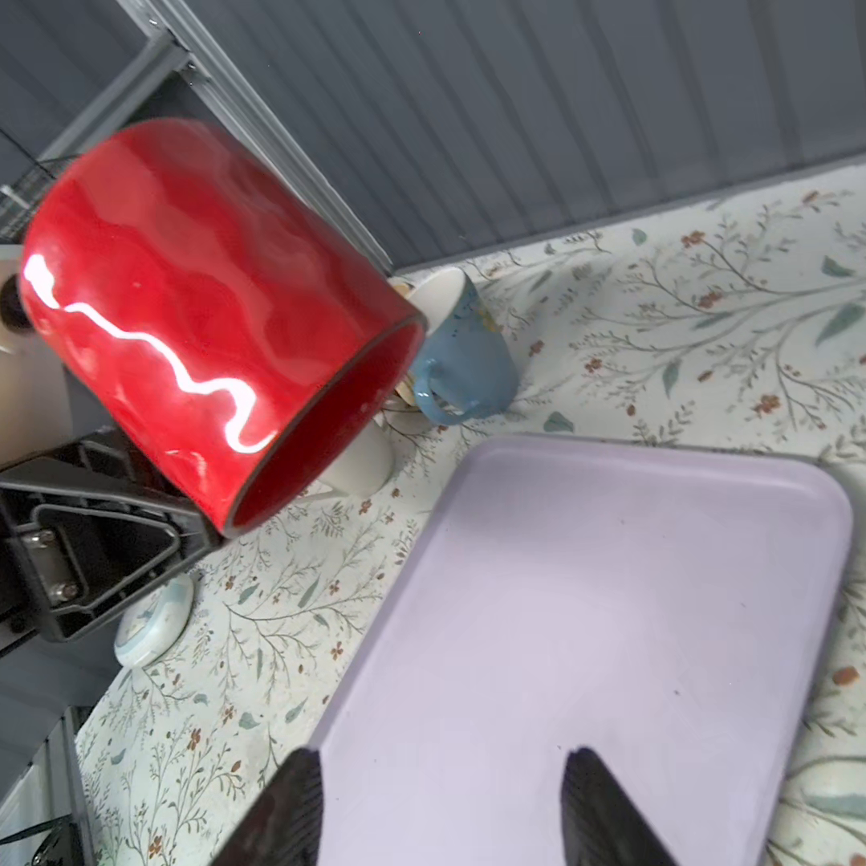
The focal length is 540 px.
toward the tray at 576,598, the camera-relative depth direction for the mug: farther
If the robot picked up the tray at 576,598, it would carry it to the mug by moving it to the left in the frame.
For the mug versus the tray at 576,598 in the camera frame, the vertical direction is up.
